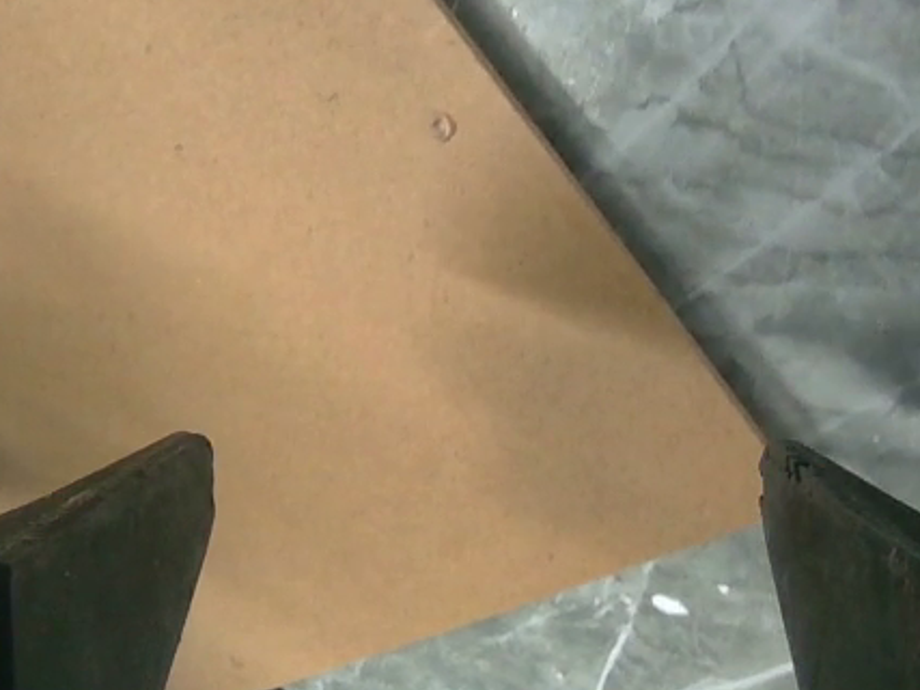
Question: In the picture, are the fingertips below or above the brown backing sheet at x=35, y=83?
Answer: below

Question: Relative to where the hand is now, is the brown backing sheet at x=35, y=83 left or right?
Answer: left

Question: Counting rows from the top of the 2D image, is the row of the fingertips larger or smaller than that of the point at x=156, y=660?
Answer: smaller

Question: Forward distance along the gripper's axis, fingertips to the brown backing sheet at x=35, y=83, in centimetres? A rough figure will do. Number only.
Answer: 10

